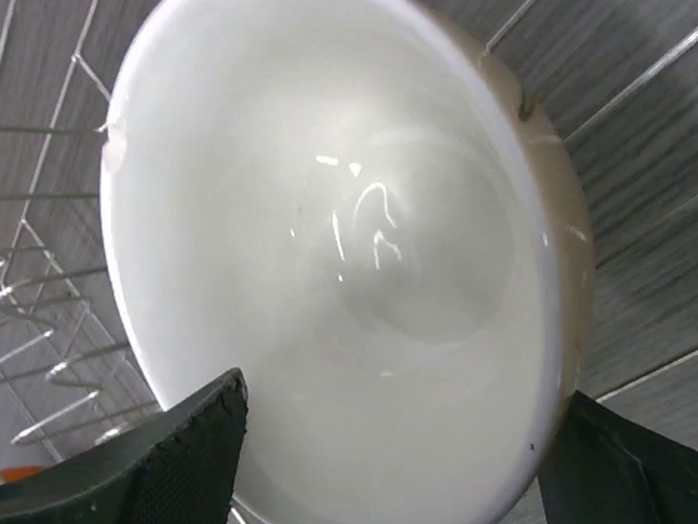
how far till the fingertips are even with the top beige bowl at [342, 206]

roughly 0.05 metres

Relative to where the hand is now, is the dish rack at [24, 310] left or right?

left

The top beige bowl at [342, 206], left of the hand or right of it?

left

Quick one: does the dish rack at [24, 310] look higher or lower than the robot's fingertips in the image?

higher

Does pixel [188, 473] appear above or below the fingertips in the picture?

below

